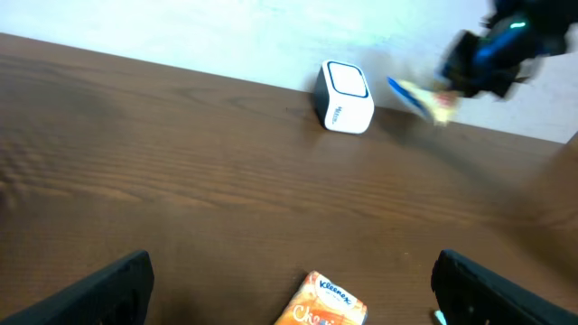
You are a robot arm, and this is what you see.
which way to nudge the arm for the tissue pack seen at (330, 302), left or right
right

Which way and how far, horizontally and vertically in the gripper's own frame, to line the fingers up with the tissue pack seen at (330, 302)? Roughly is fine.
right 0.03 m, down 0.13 m

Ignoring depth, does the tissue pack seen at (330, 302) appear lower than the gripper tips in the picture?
yes

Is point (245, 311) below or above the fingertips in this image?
below

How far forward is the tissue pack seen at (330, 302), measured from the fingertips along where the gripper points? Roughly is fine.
0.09 m

